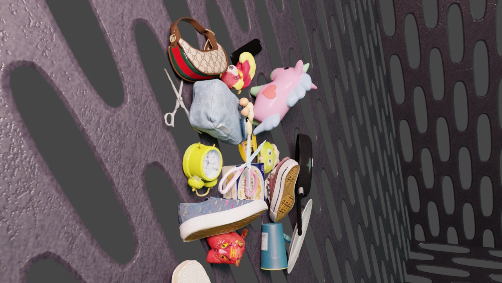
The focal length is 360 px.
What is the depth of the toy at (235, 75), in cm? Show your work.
Edge pixels: (253, 57), (226, 84)
Physical size across the view: about 9.9 cm
Size in pixels = sqrt((253 - 226)^2 + (84 - 57)^2) = 38 px
Depth = focal length * physical size / size in pixels = 360 * 9.9 / 38 = 93.8 cm
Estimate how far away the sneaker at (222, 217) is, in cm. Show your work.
Edge pixels: (179, 224), (267, 205)
Physical size across the view: about 20.3 cm
Size in pixels = sqrt((267 - 179)^2 + (224 - 205)^2) = 90 px
Depth = focal length * physical size / size in pixels = 360 * 20.3 / 90 = 81.2 cm
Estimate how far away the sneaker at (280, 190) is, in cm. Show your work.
Edge pixels: (286, 157), (277, 222)
Physical size across the view: about 18.8 cm
Size in pixels = sqrt((286 - 277)^2 + (222 - 157)^2) = 66 px
Depth = focal length * physical size / size in pixels = 360 * 18.8 / 66 = 102.5 cm
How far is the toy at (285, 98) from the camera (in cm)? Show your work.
Edge pixels: (253, 133), (314, 84)
Physical size across the view: about 21.5 cm
Size in pixels = sqrt((314 - 253)^2 + (133 - 84)^2) = 78 px
Depth = focal length * physical size / size in pixels = 360 * 21.5 / 78 = 99.2 cm
